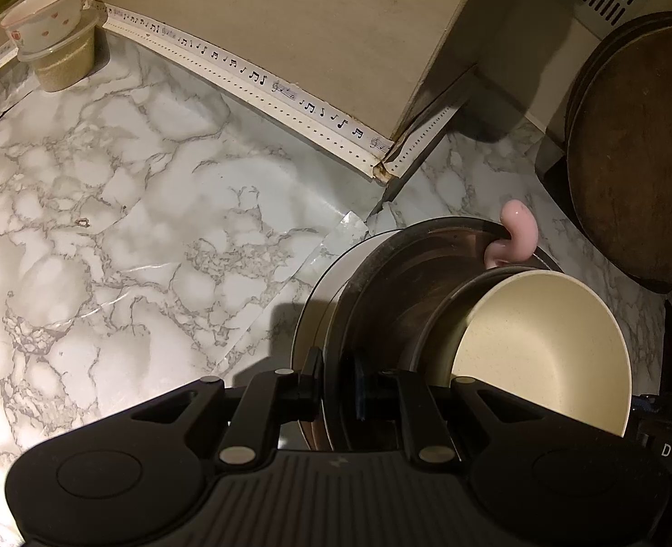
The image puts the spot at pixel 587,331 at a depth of 143 mm.
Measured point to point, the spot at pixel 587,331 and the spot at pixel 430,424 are 136 mm apart.
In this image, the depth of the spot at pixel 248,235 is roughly 256 mm.
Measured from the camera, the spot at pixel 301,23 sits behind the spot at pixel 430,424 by 114 mm.
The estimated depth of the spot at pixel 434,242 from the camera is 174 mm.
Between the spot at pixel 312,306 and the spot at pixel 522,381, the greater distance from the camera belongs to the spot at pixel 312,306.
